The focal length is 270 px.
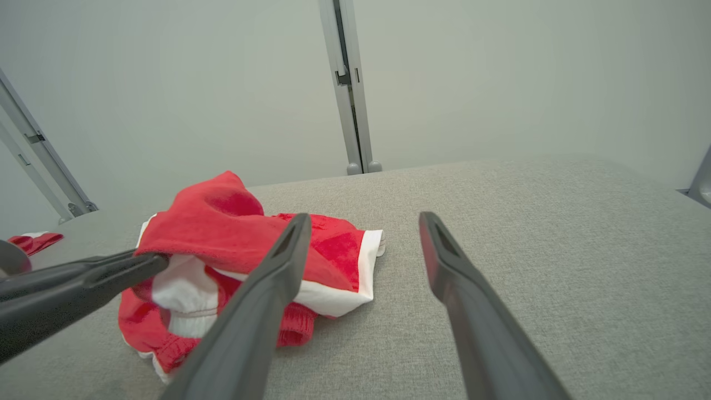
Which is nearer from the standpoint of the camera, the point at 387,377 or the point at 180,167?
the point at 387,377

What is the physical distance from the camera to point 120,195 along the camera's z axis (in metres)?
0.94

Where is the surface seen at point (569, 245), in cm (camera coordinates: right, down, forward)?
(20.8, 4.5, 26.2)

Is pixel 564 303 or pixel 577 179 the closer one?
pixel 564 303

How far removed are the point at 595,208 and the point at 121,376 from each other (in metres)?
0.49

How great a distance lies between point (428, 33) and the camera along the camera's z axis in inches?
26.02

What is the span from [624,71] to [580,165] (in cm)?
51.7

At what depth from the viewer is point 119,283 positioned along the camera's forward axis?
0.396 ft

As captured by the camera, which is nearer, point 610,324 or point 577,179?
point 610,324

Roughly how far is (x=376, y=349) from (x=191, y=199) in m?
0.17

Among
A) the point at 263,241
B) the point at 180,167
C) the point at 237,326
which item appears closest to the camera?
the point at 237,326

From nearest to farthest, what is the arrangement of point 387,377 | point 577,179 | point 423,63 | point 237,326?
point 237,326, point 387,377, point 577,179, point 423,63

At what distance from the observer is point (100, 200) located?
0.95 meters

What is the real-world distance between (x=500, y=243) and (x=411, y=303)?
0.383 ft

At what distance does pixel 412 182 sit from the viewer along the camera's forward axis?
0.42 metres

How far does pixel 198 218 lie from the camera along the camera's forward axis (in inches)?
5.81

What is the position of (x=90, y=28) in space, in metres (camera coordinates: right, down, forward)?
(-0.698, -0.450, 0.678)

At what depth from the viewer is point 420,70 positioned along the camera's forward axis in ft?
2.31

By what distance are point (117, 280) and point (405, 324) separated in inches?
7.41

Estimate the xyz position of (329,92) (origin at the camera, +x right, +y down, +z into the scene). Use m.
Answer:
(-0.071, -0.292, 0.750)

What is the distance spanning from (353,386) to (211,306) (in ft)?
0.36

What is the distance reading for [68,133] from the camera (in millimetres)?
823

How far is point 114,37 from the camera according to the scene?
2.263 ft
